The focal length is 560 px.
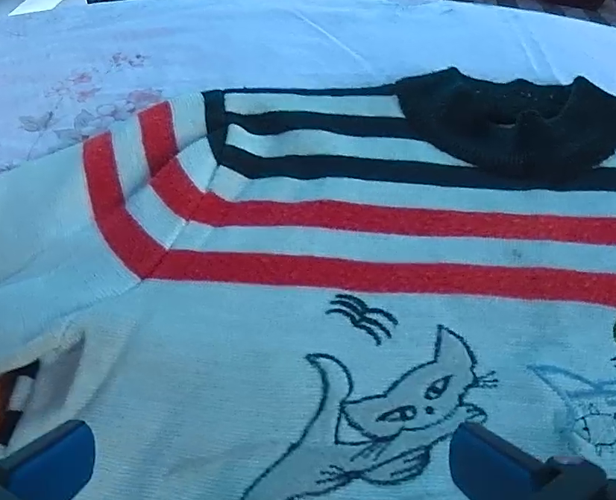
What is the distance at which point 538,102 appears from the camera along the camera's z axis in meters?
0.329

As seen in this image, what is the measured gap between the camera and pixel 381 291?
24.3cm

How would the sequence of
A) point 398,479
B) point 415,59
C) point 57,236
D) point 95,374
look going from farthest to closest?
point 415,59, point 57,236, point 95,374, point 398,479

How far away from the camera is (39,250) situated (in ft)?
0.912

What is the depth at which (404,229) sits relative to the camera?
267 mm

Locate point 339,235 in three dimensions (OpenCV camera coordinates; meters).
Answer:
(0.015, -0.007, 0.267)

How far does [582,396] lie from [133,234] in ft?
0.730

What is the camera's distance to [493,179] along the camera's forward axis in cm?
29.0

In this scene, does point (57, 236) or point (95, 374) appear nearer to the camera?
point (95, 374)

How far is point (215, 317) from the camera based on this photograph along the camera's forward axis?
0.236 m

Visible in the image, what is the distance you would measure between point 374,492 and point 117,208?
0.652 ft

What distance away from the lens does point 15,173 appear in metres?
0.323

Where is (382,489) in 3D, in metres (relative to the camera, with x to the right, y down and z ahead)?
(0.027, 0.084, 0.181)

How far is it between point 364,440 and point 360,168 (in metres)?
0.154

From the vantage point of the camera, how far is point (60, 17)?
0.518 meters

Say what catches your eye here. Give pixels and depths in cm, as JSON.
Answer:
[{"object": "grey cat", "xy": [388, 422], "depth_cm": 20.0}]

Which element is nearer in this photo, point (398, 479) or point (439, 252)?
point (398, 479)

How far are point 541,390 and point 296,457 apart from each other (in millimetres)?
100
